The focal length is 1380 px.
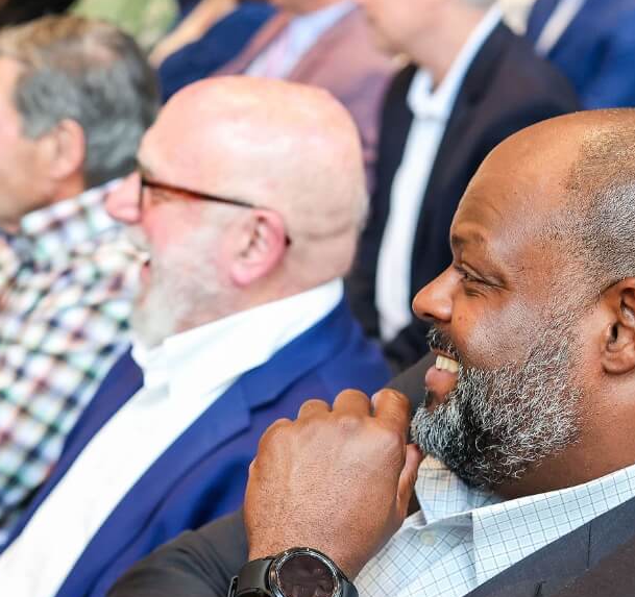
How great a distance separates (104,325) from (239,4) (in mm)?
3010

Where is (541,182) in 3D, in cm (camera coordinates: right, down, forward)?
(19, -10, 118)

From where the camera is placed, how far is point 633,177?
114cm

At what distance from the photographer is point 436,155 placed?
316 centimetres

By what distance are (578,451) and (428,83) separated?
7.75 feet

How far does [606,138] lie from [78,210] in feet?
4.08

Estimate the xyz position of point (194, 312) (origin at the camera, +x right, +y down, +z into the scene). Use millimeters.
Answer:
(-163, 18, 1838)

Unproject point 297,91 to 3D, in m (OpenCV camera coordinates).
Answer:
(-0.03, -0.28, 1.86)

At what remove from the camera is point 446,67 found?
3415 mm

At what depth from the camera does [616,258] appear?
3.74 ft

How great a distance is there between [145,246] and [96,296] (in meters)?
0.19

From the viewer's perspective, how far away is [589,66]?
13.7ft

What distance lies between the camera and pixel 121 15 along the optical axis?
536 centimetres

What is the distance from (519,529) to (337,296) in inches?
27.1

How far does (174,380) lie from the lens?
1772 millimetres

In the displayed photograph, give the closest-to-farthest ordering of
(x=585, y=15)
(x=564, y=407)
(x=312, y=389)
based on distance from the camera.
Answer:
(x=564, y=407), (x=312, y=389), (x=585, y=15)

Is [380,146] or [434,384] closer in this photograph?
[434,384]

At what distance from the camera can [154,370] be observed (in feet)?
5.92

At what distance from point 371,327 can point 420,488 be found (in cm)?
189

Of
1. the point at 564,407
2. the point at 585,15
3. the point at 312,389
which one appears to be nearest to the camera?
the point at 564,407

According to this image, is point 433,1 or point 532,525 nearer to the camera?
point 532,525

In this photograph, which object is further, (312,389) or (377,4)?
(377,4)

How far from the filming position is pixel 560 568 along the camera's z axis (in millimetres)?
1138
